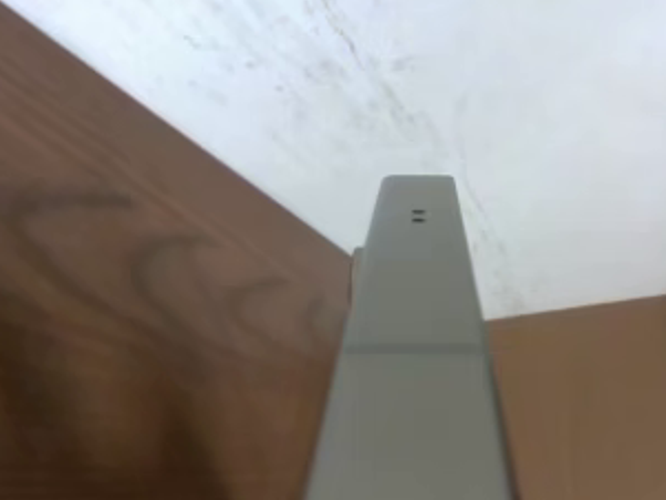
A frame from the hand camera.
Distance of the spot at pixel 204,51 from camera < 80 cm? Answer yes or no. Yes.
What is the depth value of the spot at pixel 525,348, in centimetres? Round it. ~113 cm.
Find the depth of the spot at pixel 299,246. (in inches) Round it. ~27 in.
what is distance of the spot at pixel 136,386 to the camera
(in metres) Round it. ~0.42 m.
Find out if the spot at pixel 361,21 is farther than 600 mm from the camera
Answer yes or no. No.
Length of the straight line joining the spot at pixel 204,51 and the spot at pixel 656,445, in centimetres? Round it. ~87 cm.
